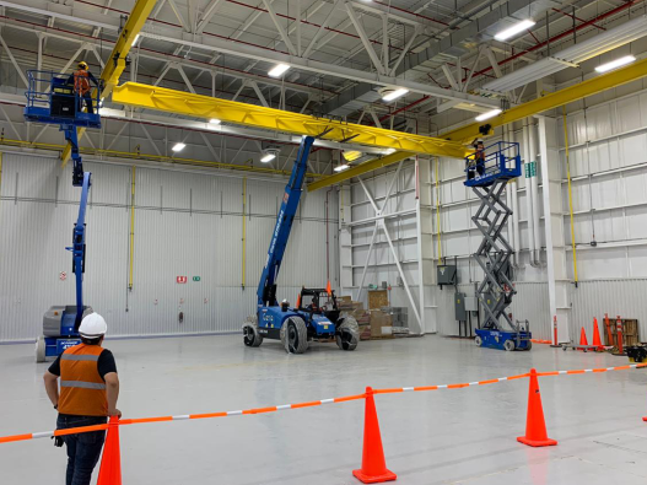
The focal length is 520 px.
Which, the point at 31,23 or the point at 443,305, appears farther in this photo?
the point at 443,305

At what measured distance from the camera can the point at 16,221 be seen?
2204cm

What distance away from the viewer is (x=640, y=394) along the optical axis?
977cm

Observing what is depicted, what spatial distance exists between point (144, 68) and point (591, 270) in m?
18.8

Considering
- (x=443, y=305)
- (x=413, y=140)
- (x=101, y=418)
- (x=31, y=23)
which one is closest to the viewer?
(x=101, y=418)

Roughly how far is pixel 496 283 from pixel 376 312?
21.5 ft

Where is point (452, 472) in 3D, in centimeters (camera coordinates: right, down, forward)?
(142, 252, 578)

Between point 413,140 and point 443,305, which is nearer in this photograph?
point 413,140

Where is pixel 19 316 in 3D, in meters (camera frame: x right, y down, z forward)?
(-12.58, 3.04, 21.53)

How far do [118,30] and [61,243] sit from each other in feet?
44.9

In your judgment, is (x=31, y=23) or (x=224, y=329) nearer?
(x=31, y=23)

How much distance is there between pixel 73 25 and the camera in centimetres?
1742

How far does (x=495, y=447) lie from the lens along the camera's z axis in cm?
665

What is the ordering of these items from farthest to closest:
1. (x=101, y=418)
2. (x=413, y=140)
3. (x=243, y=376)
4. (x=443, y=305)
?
(x=443, y=305) → (x=413, y=140) → (x=243, y=376) → (x=101, y=418)

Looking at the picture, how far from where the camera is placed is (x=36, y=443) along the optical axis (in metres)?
7.02

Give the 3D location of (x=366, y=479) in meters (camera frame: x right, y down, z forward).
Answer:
(0.45, 2.46, 5.46)

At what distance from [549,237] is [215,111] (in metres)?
12.5

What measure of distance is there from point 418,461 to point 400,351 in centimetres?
1175

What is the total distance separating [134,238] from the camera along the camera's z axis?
24.4 metres

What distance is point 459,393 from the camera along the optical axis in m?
10.2

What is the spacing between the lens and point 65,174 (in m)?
23.2

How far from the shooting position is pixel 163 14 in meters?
16.9

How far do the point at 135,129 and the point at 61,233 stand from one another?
591 centimetres
